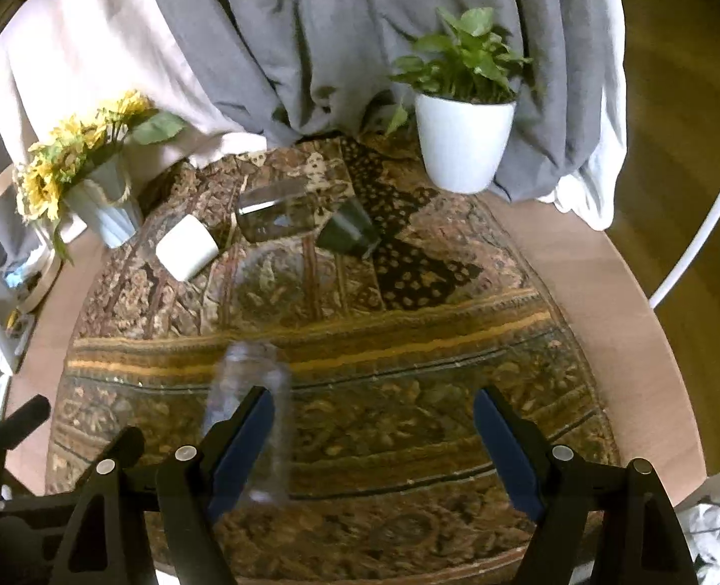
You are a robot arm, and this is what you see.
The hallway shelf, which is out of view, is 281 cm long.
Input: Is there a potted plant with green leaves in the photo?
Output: Yes, there is.
Input: How far away from the viewer does the paisley cloth near (419, 364) sit?
Output: Around 269 millimetres
Input: Give an estimate of the distance between the white pot near (462, 133) and the round wooden table near (615, 314).
Output: Around 294 millimetres
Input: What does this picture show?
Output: A robot gripper reaches over a wooden table covered by a patterned cloth, with a few cups or containers, a leafy potted plant and a bunch of yellow flowers on it.
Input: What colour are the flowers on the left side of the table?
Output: The flowers are yellow.
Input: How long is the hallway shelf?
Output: The hallway shelf is 281 cm long.
Input: What's the distance from my viewpoint to the round wooden table near (615, 314)?
Output: Around 277 millimetres
